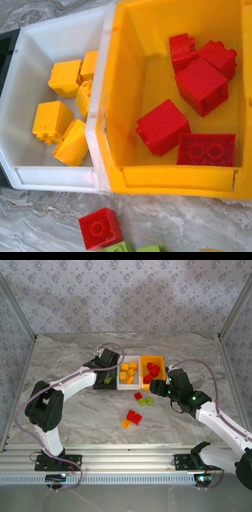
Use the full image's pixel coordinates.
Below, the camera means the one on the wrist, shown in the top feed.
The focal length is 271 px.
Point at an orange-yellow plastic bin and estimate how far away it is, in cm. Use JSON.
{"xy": [182, 179], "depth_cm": 22.1}
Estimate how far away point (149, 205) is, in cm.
26.6
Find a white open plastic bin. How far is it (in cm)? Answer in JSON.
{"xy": [57, 177], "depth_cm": 27.1}
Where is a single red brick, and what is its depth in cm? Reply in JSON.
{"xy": [101, 228], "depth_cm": 26.0}
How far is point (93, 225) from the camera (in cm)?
25.8
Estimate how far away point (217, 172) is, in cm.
20.8
